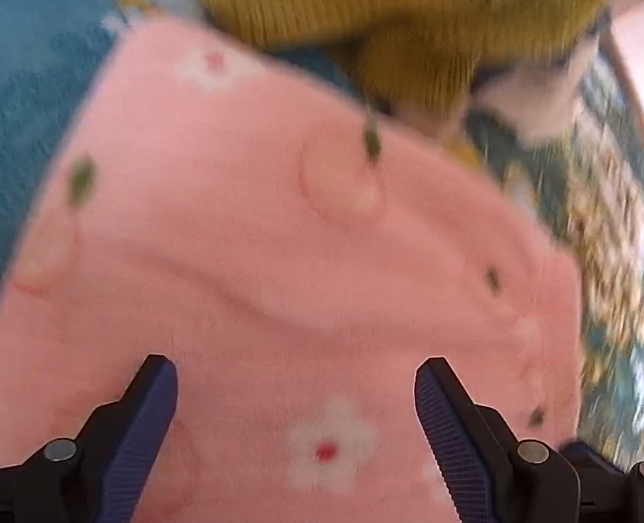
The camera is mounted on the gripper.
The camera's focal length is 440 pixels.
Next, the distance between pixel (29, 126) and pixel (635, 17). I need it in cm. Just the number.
300.8
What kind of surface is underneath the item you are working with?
A patterned, mostly blue fabric
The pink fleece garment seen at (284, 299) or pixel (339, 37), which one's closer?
pink fleece garment seen at (284, 299)
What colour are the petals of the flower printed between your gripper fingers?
White
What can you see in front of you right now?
A soft pink cloth with flower and fruit patterns lies spread out on a blue patterned fabric, with something in mustard-yellow knit at the top and my two gripper fingers at the bottom.
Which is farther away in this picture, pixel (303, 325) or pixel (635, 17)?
pixel (635, 17)
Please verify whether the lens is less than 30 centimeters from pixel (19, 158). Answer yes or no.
Yes.
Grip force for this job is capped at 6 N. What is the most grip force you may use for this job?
6 N
